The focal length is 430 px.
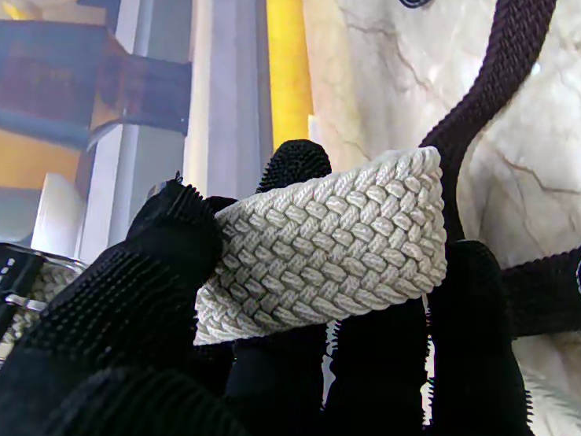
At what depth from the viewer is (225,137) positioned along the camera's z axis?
1.797 feet

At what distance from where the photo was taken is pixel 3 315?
0.419ft

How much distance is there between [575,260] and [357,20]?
355mm

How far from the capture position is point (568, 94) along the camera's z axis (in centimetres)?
18.8

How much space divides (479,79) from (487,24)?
0.065 meters

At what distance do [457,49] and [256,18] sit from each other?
46.4 centimetres

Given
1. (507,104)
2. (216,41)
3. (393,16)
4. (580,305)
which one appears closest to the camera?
(580,305)

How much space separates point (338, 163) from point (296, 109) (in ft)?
0.472

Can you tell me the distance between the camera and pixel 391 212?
101 millimetres

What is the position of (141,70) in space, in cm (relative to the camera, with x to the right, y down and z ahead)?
(-19.5, -19.2, 55.4)

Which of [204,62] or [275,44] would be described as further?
[275,44]

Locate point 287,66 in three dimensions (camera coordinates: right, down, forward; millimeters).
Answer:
(-6, -220, 635)

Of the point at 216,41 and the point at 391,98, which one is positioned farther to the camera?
the point at 216,41

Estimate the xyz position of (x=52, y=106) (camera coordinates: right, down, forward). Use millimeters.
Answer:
(-282, -131, 494)

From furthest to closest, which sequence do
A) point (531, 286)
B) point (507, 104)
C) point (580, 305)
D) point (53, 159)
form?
point (53, 159) > point (507, 104) > point (531, 286) > point (580, 305)

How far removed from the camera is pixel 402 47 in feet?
1.122

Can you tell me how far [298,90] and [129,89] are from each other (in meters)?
0.232

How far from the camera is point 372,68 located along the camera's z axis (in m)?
0.405

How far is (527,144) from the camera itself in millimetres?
211

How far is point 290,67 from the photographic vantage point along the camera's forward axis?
2.084 feet

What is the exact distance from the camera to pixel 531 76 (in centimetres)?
20.8

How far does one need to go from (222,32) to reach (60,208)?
347 millimetres

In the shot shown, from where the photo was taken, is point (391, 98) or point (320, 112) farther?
point (320, 112)
